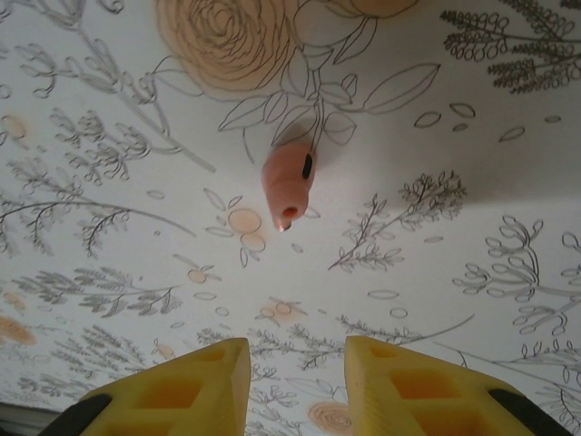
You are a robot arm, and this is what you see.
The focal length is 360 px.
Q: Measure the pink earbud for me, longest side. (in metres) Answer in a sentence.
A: Taking its longest dimension, the pink earbud measures about 0.026 m.
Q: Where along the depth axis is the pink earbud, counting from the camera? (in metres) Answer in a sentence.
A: The distance from the camera to the pink earbud is 0.101 m.
